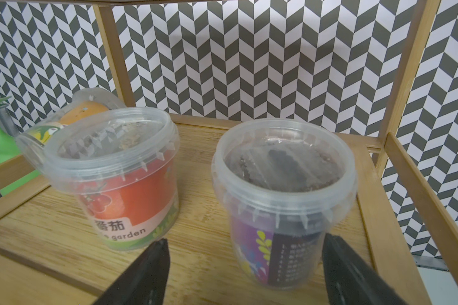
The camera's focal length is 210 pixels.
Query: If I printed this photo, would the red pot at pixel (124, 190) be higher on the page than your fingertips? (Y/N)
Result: Y
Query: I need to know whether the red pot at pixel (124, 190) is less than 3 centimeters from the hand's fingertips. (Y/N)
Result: N
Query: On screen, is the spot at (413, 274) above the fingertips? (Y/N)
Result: N
